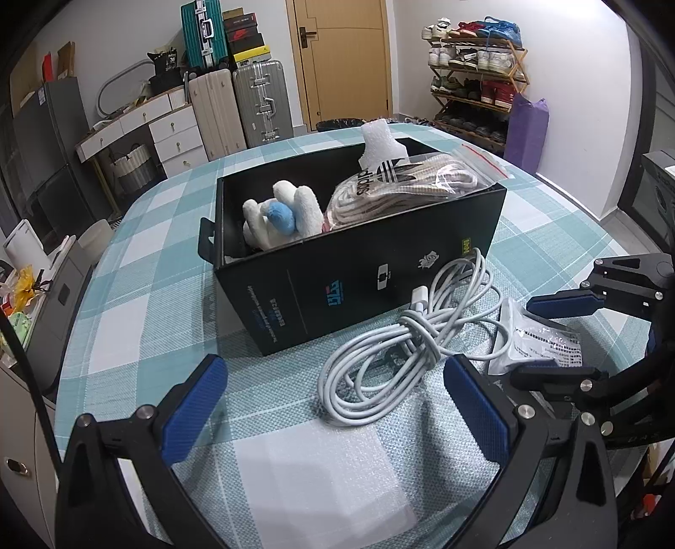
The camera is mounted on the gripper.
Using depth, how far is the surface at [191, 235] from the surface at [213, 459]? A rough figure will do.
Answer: roughly 0.24 meters
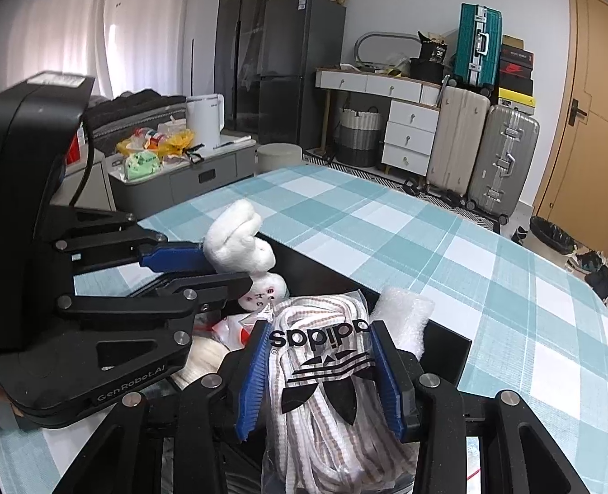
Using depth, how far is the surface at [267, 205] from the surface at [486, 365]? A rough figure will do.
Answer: roughly 0.38 meters
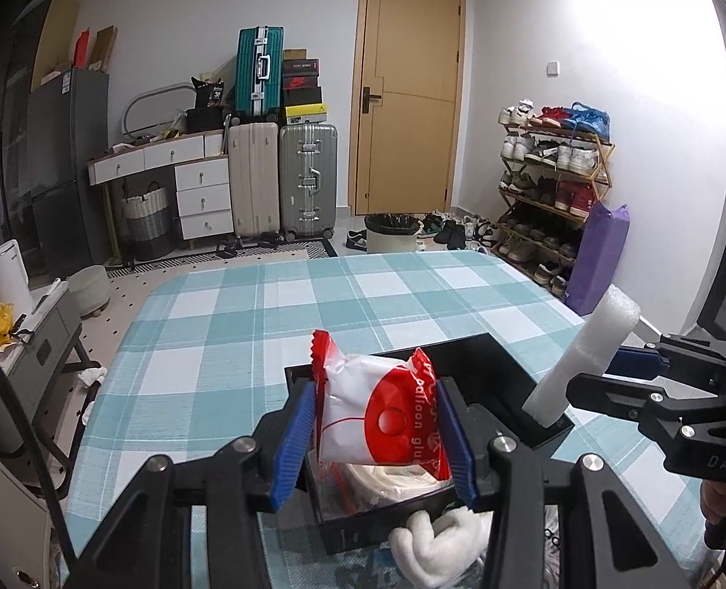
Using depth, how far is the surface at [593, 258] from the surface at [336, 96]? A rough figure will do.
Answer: roughly 1.92 meters
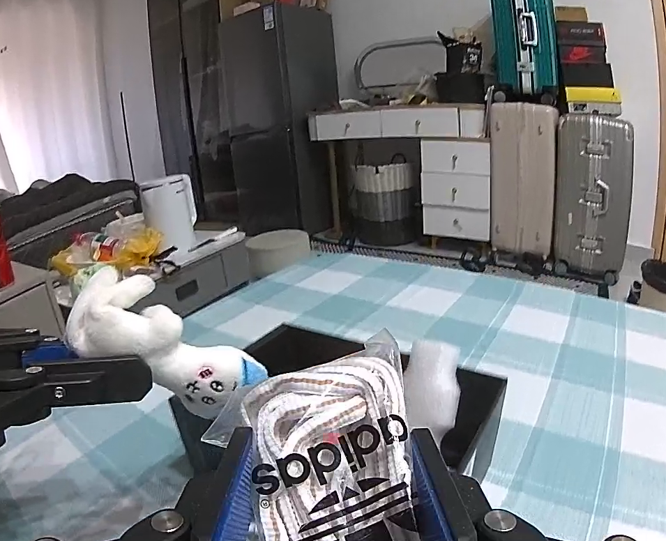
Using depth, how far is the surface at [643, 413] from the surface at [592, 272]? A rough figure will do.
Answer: roughly 1.79 meters
